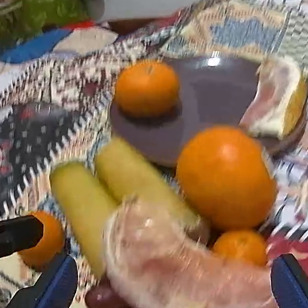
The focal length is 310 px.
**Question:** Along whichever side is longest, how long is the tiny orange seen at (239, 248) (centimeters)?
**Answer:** That's around 3.0cm.

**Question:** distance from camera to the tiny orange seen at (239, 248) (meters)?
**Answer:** Looks like 0.170m.

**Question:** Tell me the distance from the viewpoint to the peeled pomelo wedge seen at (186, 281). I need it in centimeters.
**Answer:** Somewhere near 15.0cm.

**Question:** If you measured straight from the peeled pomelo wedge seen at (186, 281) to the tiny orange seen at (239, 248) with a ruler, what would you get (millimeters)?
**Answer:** Estimated: 39mm.

